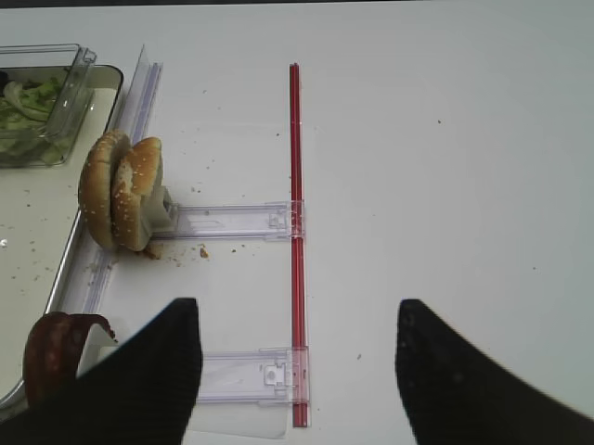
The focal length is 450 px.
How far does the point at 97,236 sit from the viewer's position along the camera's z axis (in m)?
0.344

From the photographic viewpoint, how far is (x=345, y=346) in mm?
340

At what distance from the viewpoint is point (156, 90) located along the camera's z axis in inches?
20.39

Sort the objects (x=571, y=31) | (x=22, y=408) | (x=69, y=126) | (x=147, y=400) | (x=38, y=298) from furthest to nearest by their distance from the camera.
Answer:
(x=571, y=31) > (x=69, y=126) > (x=38, y=298) > (x=22, y=408) > (x=147, y=400)

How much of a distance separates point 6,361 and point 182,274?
0.451 ft

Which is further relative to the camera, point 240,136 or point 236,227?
point 240,136

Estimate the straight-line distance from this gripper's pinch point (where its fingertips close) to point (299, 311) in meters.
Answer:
0.242

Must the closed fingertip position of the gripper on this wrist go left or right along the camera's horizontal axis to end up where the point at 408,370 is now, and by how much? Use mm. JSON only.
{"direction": "right", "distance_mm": 26}

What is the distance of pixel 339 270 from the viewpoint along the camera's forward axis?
378mm

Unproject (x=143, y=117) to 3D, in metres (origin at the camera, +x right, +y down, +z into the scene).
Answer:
(-0.167, -0.098, 0.488)

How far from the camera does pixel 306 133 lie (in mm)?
476

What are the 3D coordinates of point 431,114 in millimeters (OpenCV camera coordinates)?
(142, -101, 490)

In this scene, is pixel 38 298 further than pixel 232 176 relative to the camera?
No

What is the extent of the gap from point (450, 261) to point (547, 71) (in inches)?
11.76

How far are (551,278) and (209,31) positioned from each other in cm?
48.1

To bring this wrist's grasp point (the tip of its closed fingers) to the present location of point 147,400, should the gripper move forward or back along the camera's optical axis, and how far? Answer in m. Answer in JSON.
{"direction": "back", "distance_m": 0.036}

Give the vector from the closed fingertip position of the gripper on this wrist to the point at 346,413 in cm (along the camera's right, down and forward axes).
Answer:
(3.2, 10.7, 19.3)

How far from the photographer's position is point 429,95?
1.667 feet

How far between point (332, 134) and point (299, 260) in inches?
6.06

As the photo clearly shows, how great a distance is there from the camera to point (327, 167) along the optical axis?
1.464 ft

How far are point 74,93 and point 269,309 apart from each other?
0.297 meters

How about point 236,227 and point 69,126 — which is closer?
point 236,227

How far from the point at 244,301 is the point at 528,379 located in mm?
215

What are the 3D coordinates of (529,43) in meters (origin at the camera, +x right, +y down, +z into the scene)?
(0.284, -0.204, 0.564)

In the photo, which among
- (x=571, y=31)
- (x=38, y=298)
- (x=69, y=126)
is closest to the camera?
(x=38, y=298)

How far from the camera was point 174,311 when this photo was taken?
10.6 cm

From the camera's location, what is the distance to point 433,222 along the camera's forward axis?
40.6cm
